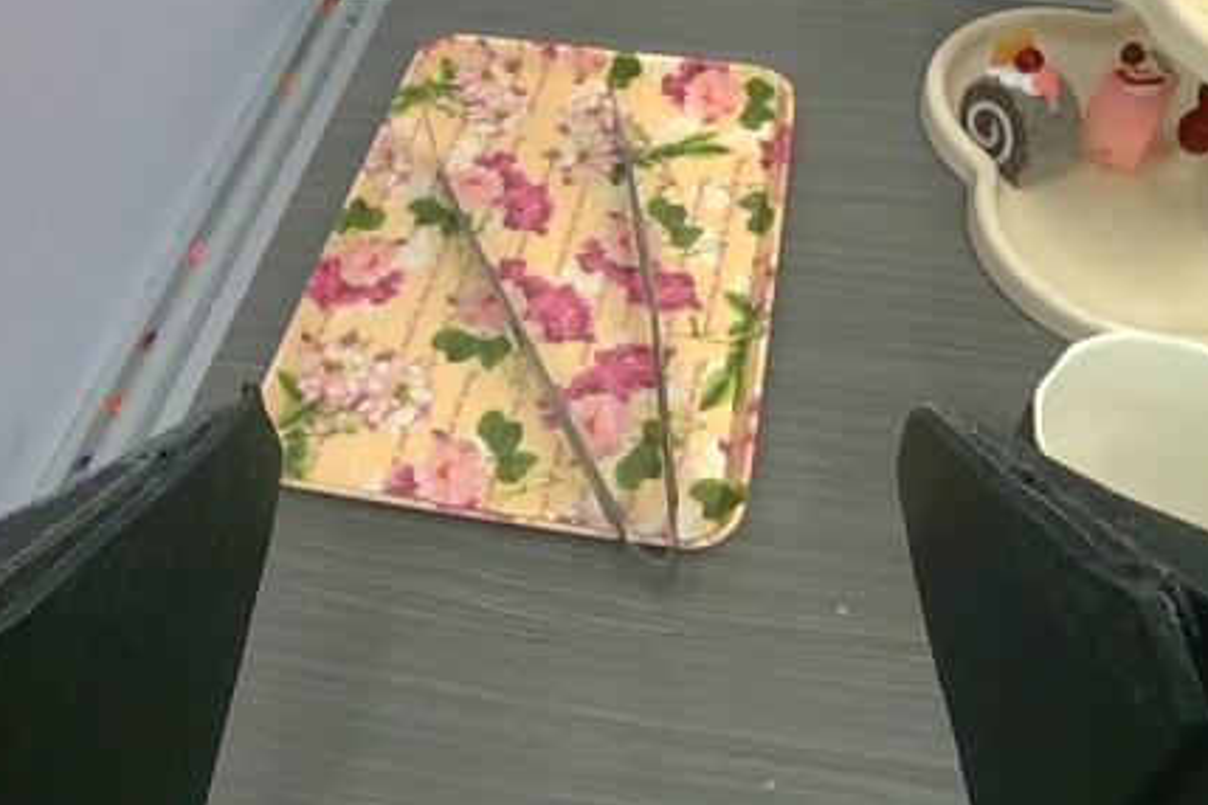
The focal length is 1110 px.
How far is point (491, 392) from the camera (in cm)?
48.7
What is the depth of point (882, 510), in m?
0.454
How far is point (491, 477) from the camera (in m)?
0.461
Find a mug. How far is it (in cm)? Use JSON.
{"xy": [1158, 417], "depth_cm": 37.1}
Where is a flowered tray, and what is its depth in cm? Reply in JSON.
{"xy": [401, 389], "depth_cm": 48.8}
